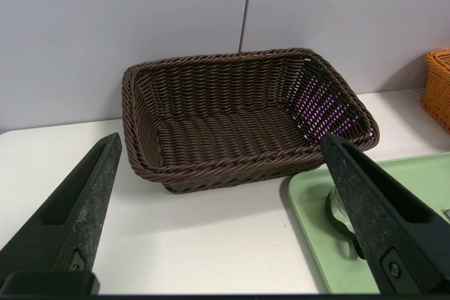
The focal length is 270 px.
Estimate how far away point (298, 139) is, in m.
0.424
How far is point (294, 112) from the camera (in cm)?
44.9
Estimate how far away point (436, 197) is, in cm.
36.7
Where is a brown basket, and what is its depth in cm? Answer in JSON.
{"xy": [231, 113], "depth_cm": 45.6}
